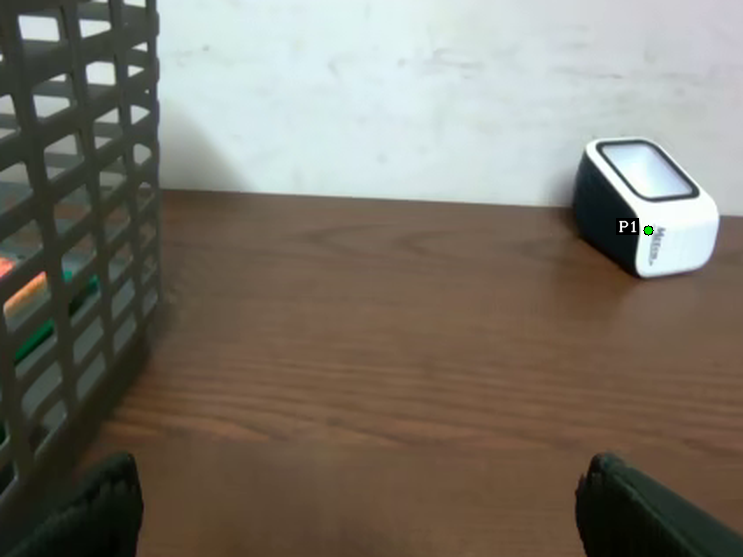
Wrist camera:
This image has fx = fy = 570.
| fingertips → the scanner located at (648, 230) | 17.6 inches |
